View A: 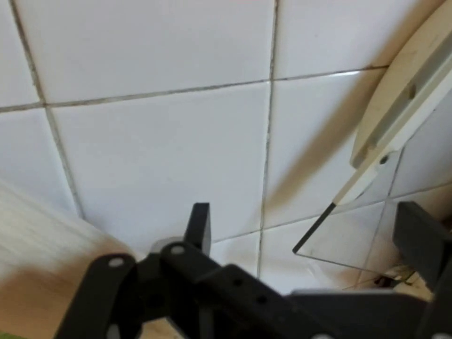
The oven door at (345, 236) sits 283 mm from the camera.
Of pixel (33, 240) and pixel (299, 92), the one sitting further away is pixel (299, 92).
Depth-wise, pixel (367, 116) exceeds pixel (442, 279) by 116 mm.
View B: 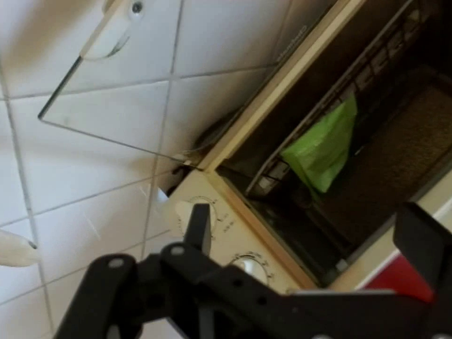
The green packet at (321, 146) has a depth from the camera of 325 mm.
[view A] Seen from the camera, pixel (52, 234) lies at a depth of 146 mm.
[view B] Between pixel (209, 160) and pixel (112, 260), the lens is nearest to pixel (112, 260).
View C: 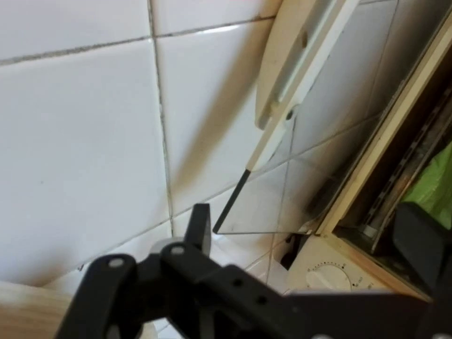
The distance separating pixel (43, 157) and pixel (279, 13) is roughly 142 mm.
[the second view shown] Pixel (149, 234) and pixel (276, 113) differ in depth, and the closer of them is pixel (276, 113).
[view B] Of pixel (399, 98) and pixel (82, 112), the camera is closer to pixel (82, 112).
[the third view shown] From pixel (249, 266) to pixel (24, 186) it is 223 mm.
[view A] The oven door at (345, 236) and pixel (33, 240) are 227 mm apart.
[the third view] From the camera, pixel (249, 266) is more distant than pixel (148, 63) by 168 mm.
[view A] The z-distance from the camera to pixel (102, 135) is 172 mm.
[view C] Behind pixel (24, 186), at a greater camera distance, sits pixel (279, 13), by 44 mm.
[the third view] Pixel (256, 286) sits 90 mm from the camera.
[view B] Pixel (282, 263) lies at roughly 275 mm from the camera.
